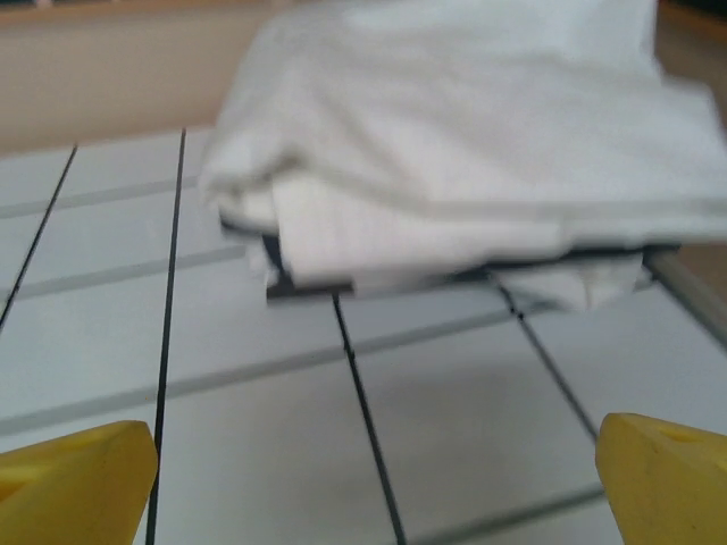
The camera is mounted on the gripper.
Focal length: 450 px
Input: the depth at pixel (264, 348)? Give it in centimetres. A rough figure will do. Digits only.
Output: 25
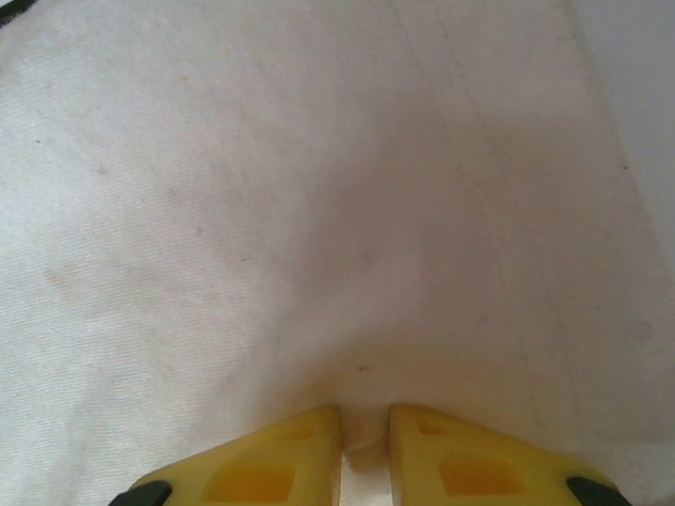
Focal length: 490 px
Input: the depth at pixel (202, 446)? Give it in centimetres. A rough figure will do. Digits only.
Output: 11
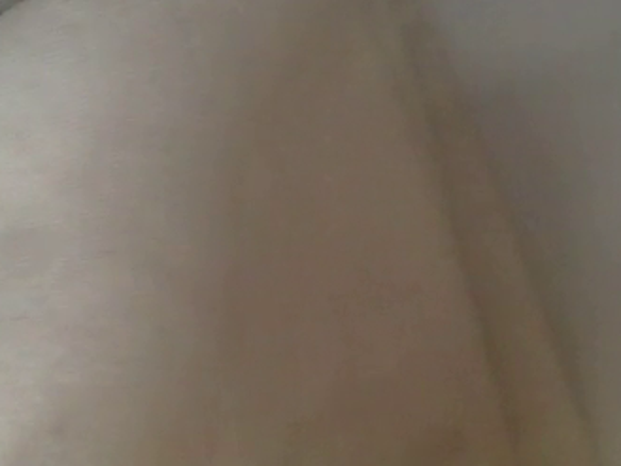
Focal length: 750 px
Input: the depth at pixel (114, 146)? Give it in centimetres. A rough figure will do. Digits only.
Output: 11
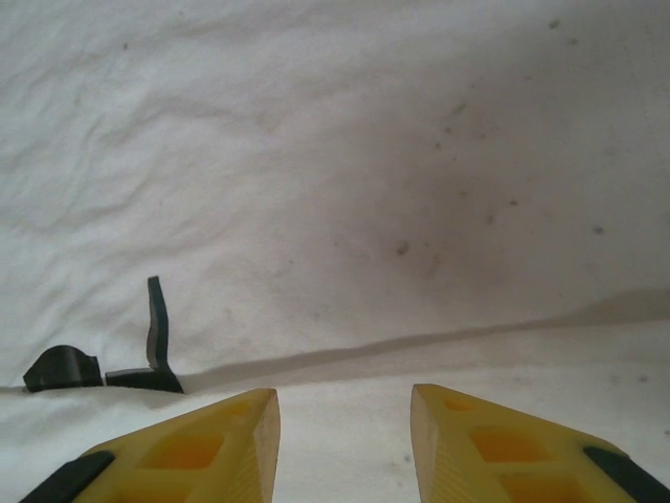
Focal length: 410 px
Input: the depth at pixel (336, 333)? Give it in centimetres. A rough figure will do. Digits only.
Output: 15
